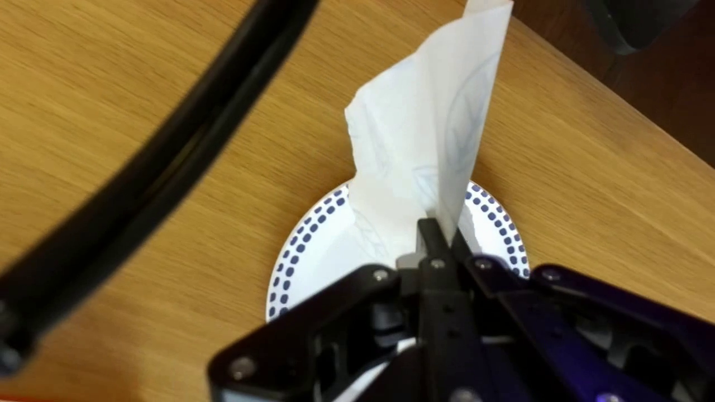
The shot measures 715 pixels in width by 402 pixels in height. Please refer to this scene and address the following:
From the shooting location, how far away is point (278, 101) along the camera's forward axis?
359mm

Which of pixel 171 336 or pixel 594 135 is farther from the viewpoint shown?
pixel 594 135

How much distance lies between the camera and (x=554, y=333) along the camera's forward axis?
3.51 inches

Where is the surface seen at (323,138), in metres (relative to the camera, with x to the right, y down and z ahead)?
(-0.034, -0.058, 0.371)

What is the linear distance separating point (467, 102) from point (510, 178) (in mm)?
301

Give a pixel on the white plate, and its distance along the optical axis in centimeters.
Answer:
(319, 263), 37.6 centimeters

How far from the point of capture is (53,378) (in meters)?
0.332

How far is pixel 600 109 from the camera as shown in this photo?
1.457 ft

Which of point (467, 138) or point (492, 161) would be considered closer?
point (467, 138)

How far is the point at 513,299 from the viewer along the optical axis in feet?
0.334

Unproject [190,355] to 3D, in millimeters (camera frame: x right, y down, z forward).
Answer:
(-148, 133, 357)

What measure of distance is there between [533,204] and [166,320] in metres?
0.370

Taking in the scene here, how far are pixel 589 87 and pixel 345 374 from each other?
446 millimetres

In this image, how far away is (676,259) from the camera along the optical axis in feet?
1.588

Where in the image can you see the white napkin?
[403, 134]

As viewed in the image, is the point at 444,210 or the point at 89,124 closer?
the point at 444,210

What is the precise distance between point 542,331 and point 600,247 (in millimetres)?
431

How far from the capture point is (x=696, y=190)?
0.484 m

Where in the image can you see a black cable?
(156, 167)

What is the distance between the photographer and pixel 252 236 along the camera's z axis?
1.192ft
